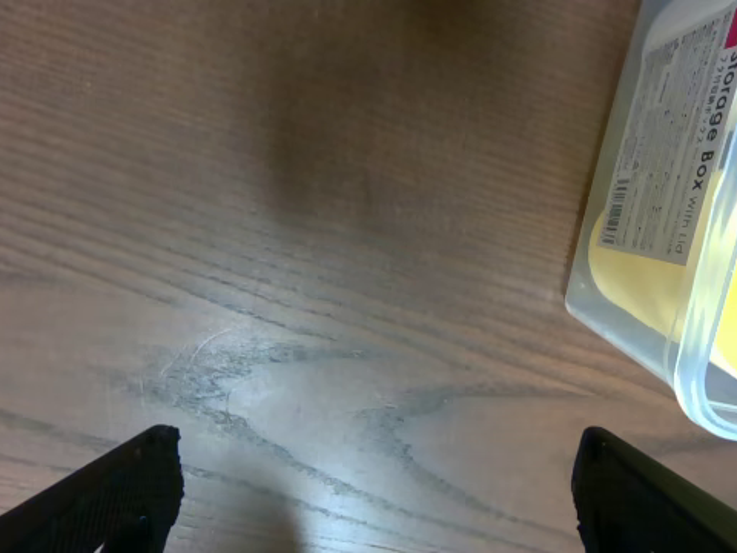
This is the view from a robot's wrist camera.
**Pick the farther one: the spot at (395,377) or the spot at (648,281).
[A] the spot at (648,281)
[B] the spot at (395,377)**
[B] the spot at (395,377)

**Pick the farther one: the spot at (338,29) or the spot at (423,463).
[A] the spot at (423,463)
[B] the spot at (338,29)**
[A] the spot at (423,463)

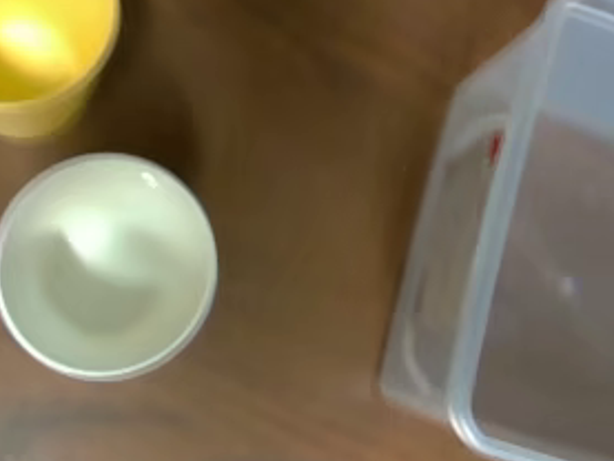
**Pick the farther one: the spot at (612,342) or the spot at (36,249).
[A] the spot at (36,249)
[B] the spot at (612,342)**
[B] the spot at (612,342)

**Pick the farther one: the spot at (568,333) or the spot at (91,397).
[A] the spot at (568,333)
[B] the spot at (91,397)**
[A] the spot at (568,333)

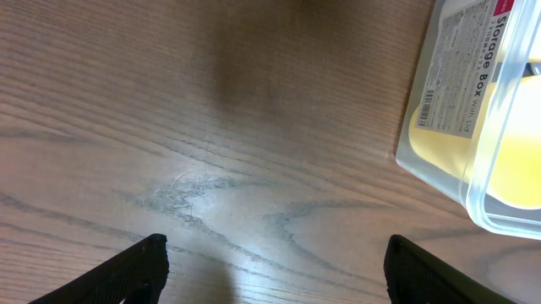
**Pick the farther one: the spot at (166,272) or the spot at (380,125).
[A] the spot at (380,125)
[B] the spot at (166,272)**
[A] the spot at (380,125)

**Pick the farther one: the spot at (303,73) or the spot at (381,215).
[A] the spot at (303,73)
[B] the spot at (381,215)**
[B] the spot at (381,215)

